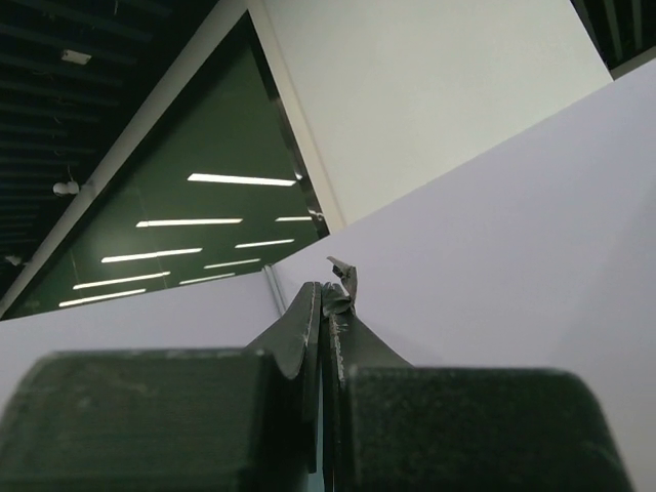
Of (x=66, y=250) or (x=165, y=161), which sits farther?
(x=66, y=250)

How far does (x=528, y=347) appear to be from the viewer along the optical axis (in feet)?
2.837

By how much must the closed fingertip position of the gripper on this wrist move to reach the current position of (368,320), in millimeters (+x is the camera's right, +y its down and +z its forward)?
(112, 191, 976)

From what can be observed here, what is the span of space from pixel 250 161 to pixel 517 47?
3.571ft

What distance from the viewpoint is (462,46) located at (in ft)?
3.349

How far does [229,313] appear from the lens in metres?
1.177

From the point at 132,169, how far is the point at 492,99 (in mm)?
2070

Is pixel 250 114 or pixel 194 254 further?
pixel 194 254

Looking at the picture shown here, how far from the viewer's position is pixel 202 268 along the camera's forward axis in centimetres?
200.7

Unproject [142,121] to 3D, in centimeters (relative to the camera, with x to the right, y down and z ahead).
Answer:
(-99.5, -66.3, 212.7)

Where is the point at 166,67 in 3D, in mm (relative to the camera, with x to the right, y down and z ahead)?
(-790, -866, 1930)

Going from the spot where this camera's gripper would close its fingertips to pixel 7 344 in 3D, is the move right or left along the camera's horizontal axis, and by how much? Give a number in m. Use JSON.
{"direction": "left", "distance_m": 0.600}

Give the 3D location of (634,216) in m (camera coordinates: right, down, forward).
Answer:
(0.562, -0.053, 0.731)

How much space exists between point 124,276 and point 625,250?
8.581ft

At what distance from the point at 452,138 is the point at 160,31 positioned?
4.577 ft

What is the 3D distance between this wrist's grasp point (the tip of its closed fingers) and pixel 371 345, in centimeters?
6.3

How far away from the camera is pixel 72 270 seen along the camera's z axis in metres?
2.952

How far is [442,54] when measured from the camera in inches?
41.73

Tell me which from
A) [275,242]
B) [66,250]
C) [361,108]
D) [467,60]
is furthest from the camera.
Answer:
[66,250]

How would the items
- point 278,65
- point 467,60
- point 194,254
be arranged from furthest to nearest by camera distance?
point 194,254
point 278,65
point 467,60

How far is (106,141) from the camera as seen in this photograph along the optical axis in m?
2.272

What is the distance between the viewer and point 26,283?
317.5 cm

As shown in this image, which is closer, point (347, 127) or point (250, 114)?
point (347, 127)

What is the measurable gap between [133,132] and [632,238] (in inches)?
89.53

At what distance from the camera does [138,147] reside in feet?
7.224

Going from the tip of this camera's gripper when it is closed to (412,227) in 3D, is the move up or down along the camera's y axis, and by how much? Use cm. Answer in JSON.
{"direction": "up", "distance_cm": 6.5}

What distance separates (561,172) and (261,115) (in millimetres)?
1168
